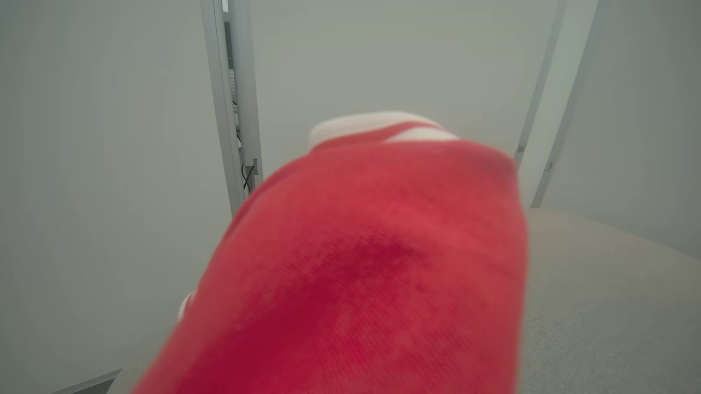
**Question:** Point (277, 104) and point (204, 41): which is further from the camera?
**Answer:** point (277, 104)

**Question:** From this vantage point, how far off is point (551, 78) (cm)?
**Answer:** 85.6cm

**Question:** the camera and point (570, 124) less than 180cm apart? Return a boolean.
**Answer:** true

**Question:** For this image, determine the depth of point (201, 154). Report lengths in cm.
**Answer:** 49.5cm

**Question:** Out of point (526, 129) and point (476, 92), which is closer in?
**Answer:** point (476, 92)

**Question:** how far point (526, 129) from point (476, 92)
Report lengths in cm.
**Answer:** 33.0cm

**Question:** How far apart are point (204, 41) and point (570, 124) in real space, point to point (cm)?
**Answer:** 101.7cm

